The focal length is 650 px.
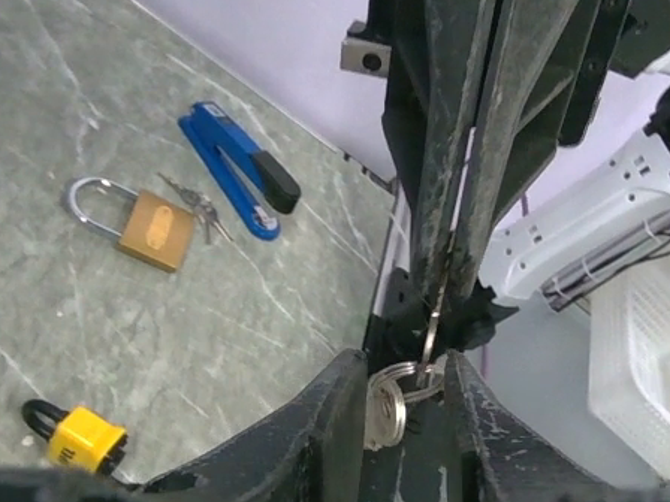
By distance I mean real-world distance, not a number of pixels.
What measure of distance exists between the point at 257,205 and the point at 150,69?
0.187 m

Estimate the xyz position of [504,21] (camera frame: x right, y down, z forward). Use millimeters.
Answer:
(36, -49, 135)

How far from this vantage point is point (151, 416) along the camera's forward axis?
1.629 feet

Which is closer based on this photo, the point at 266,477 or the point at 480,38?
the point at 266,477

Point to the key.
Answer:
(432, 324)

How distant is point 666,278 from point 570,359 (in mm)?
262

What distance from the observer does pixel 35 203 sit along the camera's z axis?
54.5 cm

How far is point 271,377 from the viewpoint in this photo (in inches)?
22.74

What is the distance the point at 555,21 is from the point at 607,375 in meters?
0.781

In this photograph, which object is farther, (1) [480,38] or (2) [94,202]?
(2) [94,202]

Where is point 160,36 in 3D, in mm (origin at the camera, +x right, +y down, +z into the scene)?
(-186, -233, 752)

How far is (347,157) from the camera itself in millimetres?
874

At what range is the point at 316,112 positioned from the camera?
0.859 metres

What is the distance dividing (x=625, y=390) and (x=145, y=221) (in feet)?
1.964

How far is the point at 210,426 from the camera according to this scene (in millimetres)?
518

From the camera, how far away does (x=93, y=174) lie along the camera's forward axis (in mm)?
595

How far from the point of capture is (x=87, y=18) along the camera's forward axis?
701 mm

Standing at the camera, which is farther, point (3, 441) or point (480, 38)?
point (3, 441)
